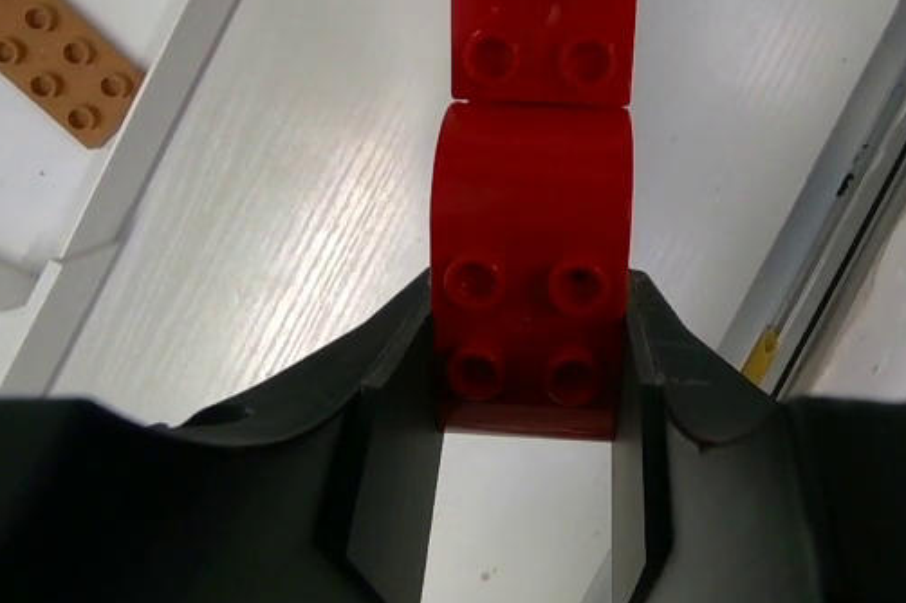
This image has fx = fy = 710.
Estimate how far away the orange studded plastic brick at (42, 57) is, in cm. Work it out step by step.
True size ≈ 3.2 cm
Opposite edges: (18, 85), (80, 17)
Size in the image = √((80 − 18)² + (85 − 17)²) = 92 px
Depth = focal length × true size / size in the image = 710 × 3.2 / 92 = 24.7 cm
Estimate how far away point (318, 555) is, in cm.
6.5
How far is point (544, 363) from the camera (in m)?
0.118
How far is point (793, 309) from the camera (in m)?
0.315
